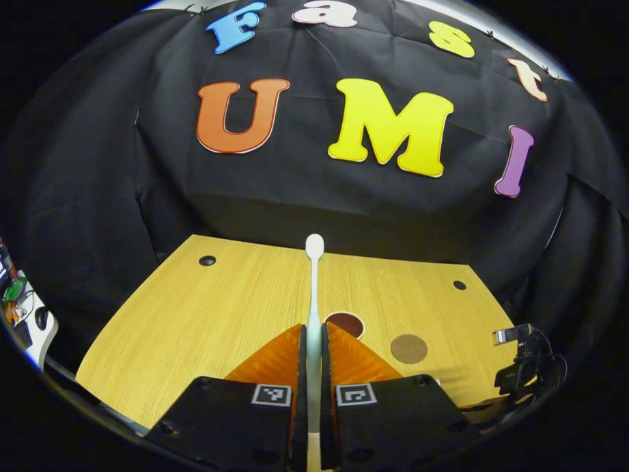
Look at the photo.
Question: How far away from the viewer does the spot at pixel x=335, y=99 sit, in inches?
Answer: 20.7

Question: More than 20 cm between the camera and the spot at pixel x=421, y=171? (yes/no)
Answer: Yes.

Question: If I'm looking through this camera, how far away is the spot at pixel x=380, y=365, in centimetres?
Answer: 8.6

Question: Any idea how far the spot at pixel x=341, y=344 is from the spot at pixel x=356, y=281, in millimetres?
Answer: 491

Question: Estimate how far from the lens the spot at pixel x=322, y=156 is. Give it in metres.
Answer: 0.596

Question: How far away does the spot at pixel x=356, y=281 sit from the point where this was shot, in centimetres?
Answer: 59.0

